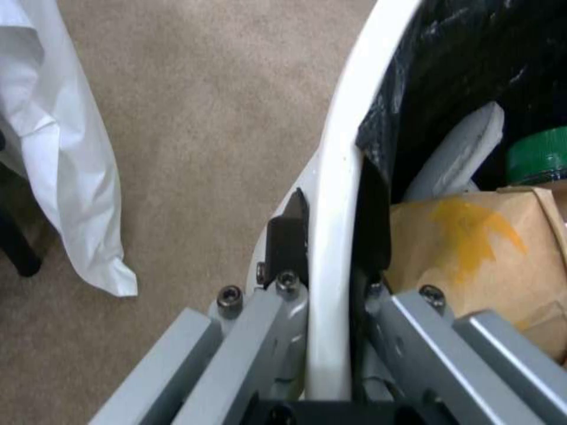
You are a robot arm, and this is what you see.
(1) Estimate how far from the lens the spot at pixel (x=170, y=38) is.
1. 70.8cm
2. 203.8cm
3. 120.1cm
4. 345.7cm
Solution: 1
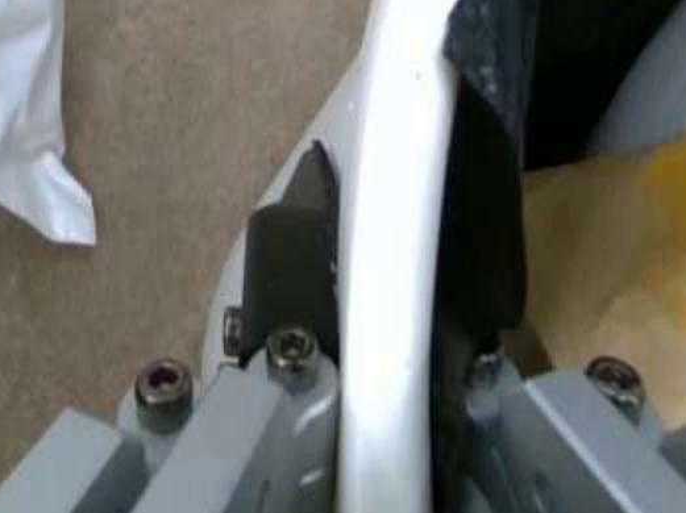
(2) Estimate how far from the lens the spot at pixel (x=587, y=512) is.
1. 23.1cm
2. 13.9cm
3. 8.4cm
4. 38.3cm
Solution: 3
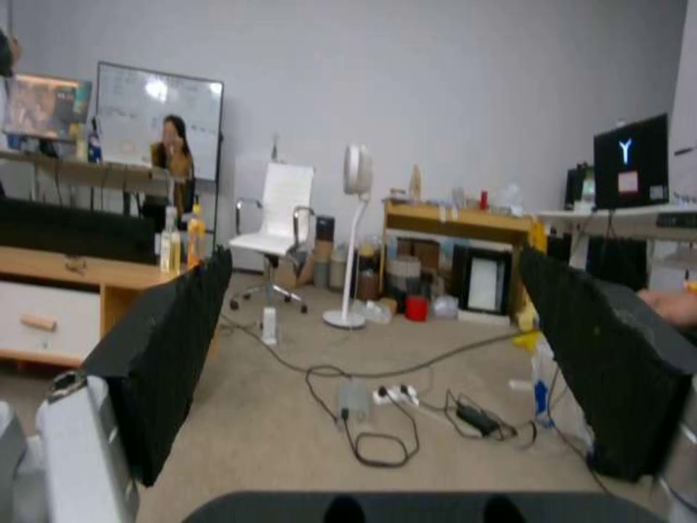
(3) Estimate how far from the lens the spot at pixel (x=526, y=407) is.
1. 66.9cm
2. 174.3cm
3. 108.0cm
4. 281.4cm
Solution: 2
